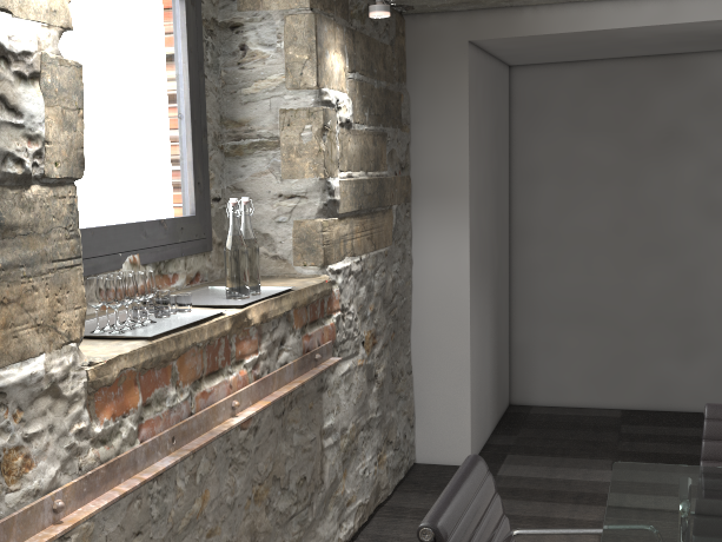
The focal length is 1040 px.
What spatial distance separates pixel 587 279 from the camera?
20.3 ft

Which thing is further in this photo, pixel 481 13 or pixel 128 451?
pixel 481 13

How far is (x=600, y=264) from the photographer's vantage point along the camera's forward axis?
6.15 m

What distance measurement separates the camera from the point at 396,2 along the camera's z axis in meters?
4.59

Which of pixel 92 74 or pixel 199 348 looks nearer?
pixel 199 348

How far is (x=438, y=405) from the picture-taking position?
16.7 feet

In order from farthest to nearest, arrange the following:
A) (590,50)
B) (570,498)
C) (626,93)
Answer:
(626,93) → (590,50) → (570,498)

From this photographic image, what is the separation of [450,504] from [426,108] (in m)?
3.26

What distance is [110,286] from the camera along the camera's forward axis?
245 centimetres

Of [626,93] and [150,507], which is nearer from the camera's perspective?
[150,507]

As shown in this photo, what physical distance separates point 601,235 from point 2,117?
4.72 meters

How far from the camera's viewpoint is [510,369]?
6.36 metres

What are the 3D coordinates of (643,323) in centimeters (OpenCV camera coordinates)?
(164, 31, 612)

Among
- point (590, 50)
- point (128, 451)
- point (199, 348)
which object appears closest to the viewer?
point (128, 451)

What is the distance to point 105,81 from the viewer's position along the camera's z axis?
3027 millimetres

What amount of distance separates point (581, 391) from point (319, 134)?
3158 mm

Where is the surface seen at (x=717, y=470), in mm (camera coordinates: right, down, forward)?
(859, 481, 2519)

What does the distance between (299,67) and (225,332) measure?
4.04 ft

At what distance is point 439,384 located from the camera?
5.08 m

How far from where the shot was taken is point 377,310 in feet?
14.5

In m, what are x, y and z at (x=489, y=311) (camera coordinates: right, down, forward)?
(0.68, 0.22, 5.58)

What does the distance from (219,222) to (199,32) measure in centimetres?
66

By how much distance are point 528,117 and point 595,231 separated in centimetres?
77
